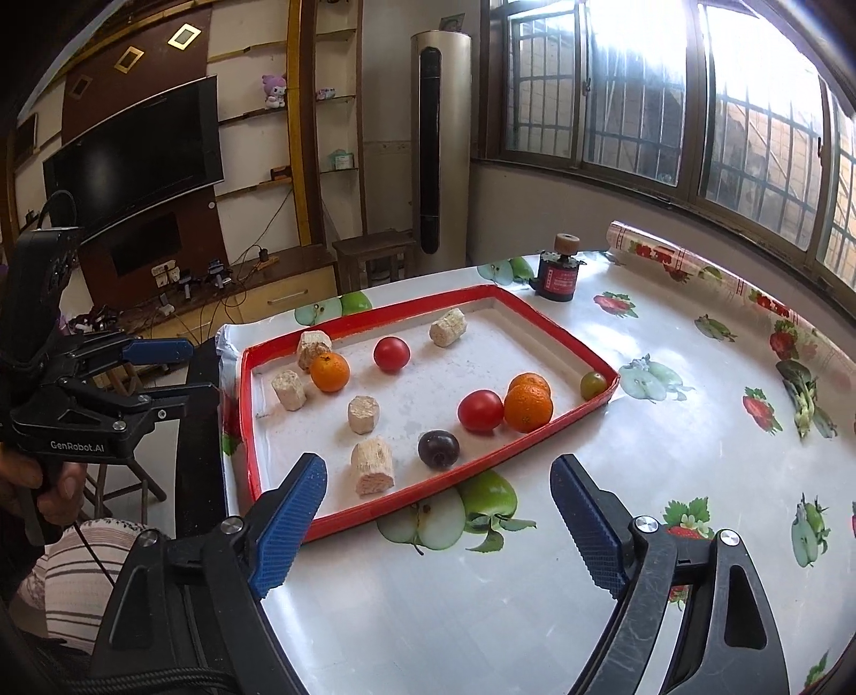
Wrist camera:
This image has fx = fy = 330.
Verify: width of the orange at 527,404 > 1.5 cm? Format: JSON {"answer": true}
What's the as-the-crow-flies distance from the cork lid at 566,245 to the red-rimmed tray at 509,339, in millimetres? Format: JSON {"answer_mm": 163}
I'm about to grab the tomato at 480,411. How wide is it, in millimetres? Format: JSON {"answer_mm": 34}
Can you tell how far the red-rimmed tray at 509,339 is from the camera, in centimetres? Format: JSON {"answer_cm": 35}
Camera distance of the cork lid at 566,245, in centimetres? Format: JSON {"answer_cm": 39}
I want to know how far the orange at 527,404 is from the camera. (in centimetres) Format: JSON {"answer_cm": 22}
